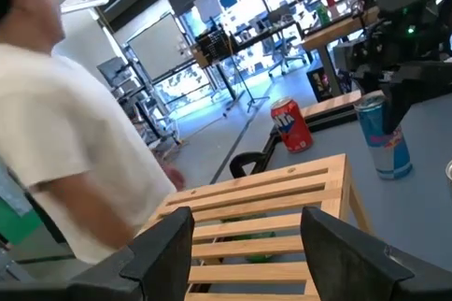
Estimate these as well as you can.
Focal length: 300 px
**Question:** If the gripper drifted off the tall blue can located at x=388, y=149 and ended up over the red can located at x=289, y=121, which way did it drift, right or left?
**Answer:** left

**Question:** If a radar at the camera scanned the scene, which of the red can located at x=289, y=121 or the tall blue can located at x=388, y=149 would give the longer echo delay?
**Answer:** the red can

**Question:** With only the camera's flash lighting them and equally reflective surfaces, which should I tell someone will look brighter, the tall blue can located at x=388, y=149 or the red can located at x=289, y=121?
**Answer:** the tall blue can

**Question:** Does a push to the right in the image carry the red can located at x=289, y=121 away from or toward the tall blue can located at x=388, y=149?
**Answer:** toward

